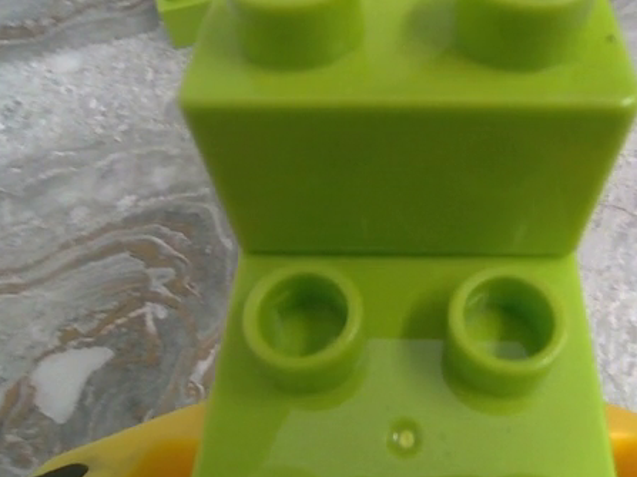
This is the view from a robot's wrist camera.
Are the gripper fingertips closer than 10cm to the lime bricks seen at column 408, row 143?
yes
